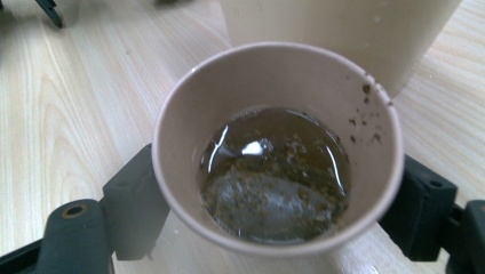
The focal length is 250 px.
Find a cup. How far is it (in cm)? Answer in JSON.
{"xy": [295, 77], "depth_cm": 10.1}
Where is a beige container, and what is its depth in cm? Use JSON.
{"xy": [381, 31], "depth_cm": 10.9}
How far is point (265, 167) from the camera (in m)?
0.08
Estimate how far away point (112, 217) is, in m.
0.07
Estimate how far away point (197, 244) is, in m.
0.14
